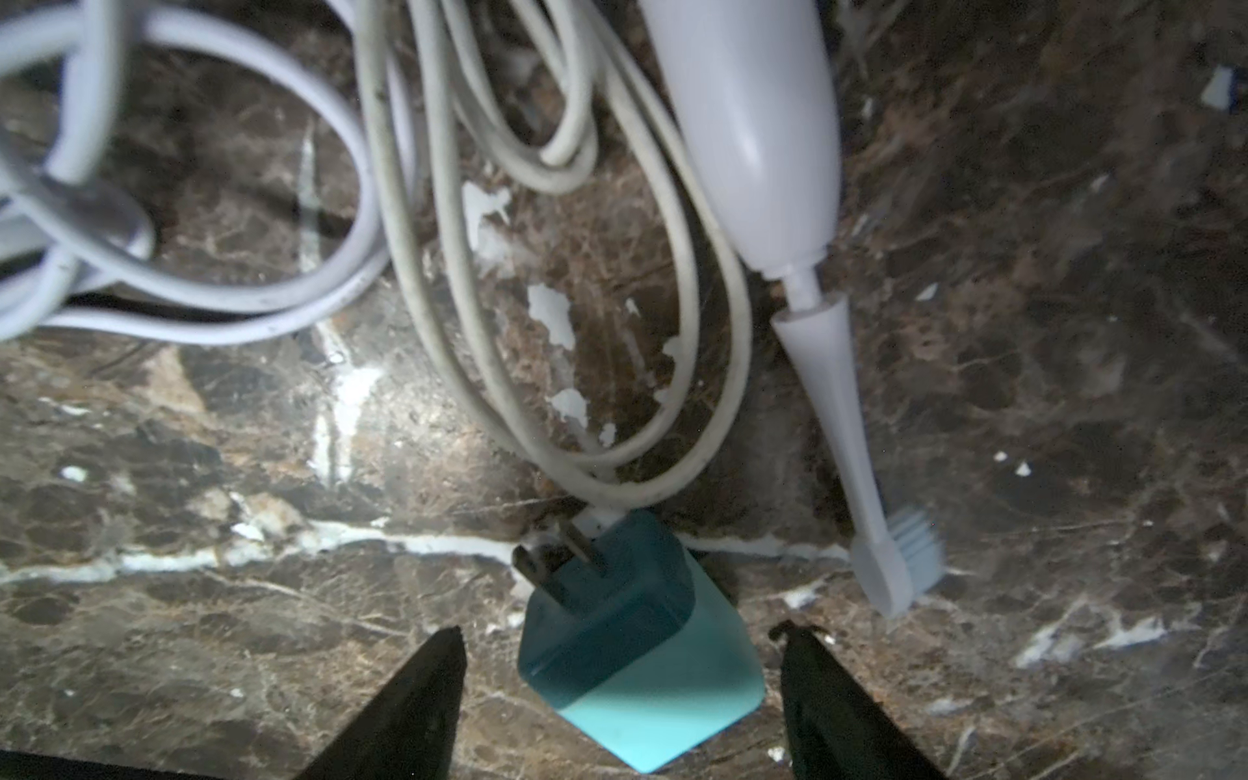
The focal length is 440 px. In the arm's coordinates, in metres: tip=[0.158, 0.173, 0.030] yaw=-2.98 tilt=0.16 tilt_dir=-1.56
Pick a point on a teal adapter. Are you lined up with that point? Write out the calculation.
Teal adapter: at (635, 649)
Going straight down, the gripper lands at: (620, 650)
Offset right in the picture ~ 0.003 m
Offset up in the picture ~ 0.004 m
Picture right, in the arm's axes = (cos(yaw), sin(yaw)) = (cos(-2.98), sin(-2.98)) = (-0.987, -0.161)
Picture up, in the arm's axes = (-sin(yaw), cos(yaw)) = (0.161, -0.987)
Move = offset right * picture right + offset up * picture up = 0.003 * (-0.987, -0.161) + 0.004 * (0.161, -0.987) = (-0.002, -0.004) m
Target = tip + move = (0.158, 0.173) + (-0.002, -0.004) = (0.156, 0.169) m
Length of the move = sqrt((-0.002)**2 + (-0.004)**2) = 0.004 m
Lined up (within 0.02 m)? 0.004 < 0.02, so yes
